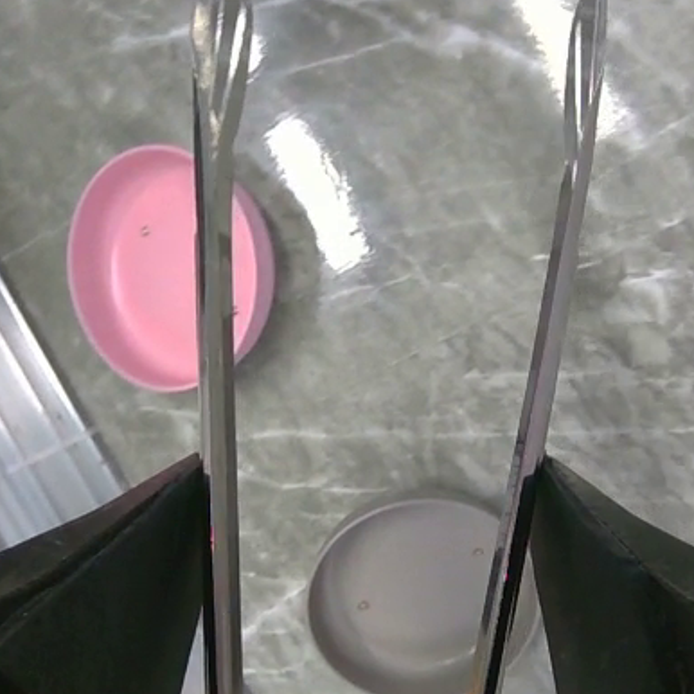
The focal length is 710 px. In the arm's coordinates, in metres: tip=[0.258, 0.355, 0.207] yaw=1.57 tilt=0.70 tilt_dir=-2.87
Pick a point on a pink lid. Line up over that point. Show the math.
Pink lid: pixel (133, 222)
Going straight down, the gripper lands at: (479, 338)
Offset right in the picture ≈ -0.172 m
Offset up in the picture ≈ 0.054 m
Picture right, in the arm's axes = (cos(yaw), sin(yaw)) = (cos(1.57), sin(1.57)) = (0.001, 1.000)
Picture up, in the arm's axes = (-sin(yaw), cos(yaw)) = (-1.000, 0.001)
Move = offset right × picture right + offset up × picture up = -0.172 × (0.001, 1.000) + 0.054 × (-1.000, 0.001) = (-0.054, -0.172) m
New position = tip + move = (0.258, 0.355) + (-0.054, -0.172) = (0.204, 0.183) m
Distance to move = √((-0.054)² + (-0.172)²) = 0.180 m
Lined up before the move (within 0.02 m)? 0.180 ≥ 0.02, so no
